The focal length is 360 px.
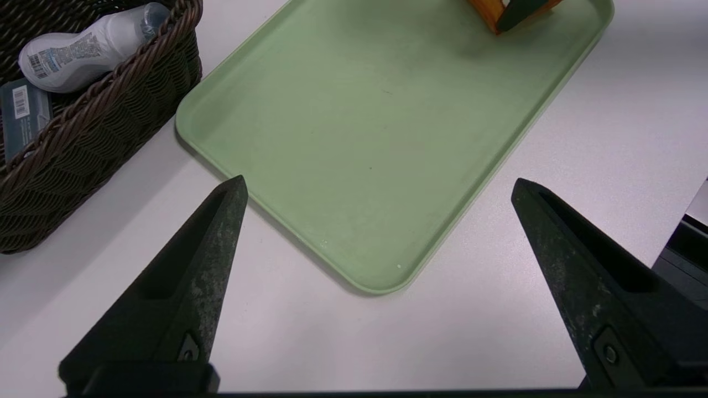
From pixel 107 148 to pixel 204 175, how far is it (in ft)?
0.258

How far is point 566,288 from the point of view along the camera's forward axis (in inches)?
3.69

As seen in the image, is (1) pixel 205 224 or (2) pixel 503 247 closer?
(1) pixel 205 224

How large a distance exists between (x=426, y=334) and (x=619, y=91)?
0.285m

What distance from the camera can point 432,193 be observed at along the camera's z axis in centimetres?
30.7

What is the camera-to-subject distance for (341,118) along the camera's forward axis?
335 millimetres

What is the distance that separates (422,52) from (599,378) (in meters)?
0.332

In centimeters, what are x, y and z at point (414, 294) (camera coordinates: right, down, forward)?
(4.9, 7.4, 28.4)

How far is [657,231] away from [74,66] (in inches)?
20.00

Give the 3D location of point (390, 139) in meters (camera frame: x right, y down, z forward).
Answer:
(0.033, -0.056, 0.325)

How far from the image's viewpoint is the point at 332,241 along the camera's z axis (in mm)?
300

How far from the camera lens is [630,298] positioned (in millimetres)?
73

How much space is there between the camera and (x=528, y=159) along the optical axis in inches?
12.32

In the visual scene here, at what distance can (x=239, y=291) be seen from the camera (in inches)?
11.56

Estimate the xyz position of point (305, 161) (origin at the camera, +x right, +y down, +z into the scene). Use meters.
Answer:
(-0.043, -0.036, 0.324)

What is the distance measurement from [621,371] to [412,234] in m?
0.224

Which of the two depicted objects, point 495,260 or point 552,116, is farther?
point 552,116

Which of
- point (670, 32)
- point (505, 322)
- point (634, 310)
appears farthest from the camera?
point (670, 32)

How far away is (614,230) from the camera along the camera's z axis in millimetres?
289

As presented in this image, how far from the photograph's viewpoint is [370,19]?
1.217ft

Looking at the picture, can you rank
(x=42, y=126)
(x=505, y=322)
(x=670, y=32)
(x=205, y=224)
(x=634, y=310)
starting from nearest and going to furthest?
(x=634, y=310) < (x=205, y=224) < (x=505, y=322) < (x=42, y=126) < (x=670, y=32)

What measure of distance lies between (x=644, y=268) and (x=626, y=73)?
0.344 meters

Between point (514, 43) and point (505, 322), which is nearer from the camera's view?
point (505, 322)
